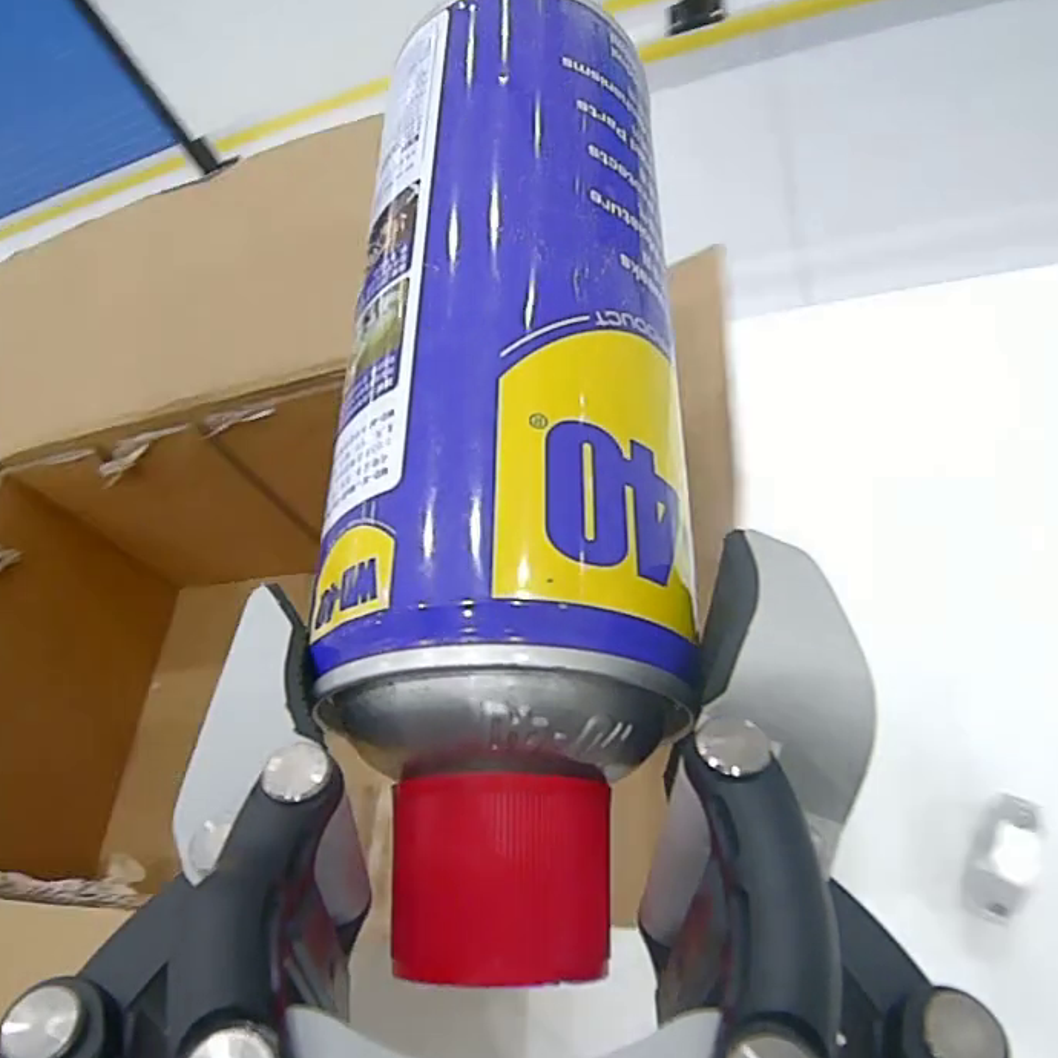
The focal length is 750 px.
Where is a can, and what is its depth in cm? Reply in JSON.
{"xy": [502, 586], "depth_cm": 9.5}
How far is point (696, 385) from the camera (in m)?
0.250
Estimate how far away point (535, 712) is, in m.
0.092
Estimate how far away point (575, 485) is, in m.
0.104
